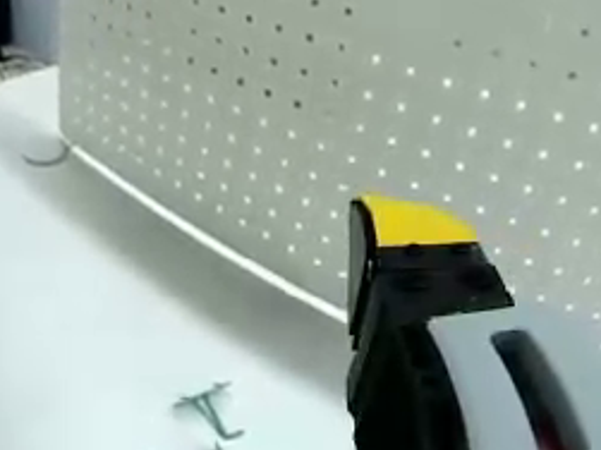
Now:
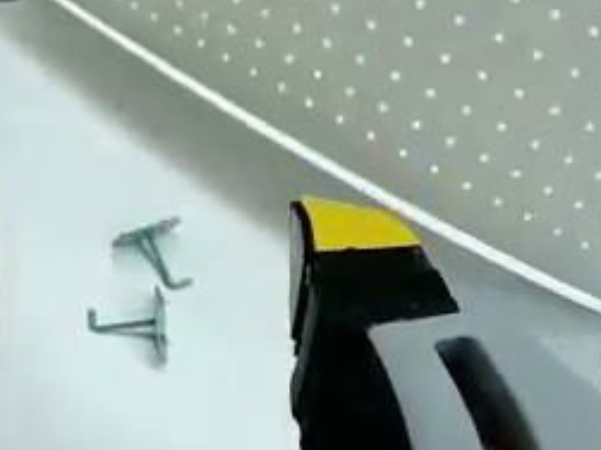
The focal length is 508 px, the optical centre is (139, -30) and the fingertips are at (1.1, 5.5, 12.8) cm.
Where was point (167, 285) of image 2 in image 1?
[223, 436]
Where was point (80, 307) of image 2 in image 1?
out of view
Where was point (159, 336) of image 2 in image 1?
out of view
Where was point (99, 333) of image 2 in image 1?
out of view
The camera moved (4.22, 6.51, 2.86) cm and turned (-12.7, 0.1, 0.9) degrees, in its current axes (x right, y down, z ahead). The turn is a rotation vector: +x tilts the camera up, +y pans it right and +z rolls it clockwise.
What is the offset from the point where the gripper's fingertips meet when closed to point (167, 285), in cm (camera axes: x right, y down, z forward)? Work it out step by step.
Match in image 1: (223, 436)
Lens distortion: too large to triangulate
Estimated depth ≈ 25.2 cm
Right of the camera ≈ 1.6 cm
Down from the camera ≈ 18.2 cm
From the fingertips = (right, down, depth) - fingertips = (1.6, 18.2, 25.2) - (1.1, 5.5, 12.8) = (0.5, 12.7, 12.4) cm
Is that point where the fingertips would close? no
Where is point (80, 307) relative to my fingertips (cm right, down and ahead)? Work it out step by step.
Match in image 1: out of view, so can't triangulate
Estimated depth ≈ 23.7 cm
Right of the camera ≈ -3.3 cm
Down from the camera ≈ 18.9 cm
From the fingertips = (right, down, depth) - fingertips = (-3.3, 18.9, 23.7) - (1.1, 5.5, 12.8) = (-4.4, 13.4, 10.9) cm
Is that point where the fingertips would close? no
